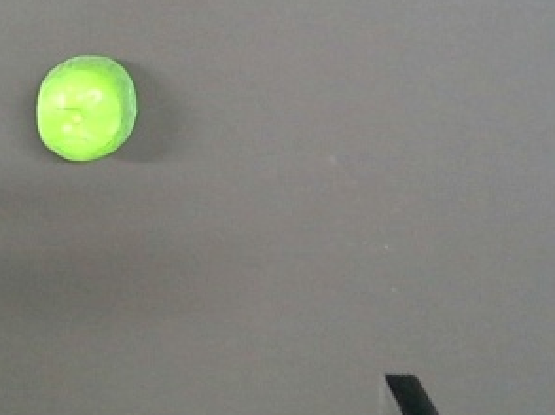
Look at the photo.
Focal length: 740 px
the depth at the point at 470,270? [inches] about 24.5in
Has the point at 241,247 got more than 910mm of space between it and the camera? nope
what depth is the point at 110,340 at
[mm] about 613mm
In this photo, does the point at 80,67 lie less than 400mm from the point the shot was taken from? nope
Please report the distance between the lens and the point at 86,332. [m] about 0.609m
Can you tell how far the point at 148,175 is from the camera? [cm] about 57.2cm
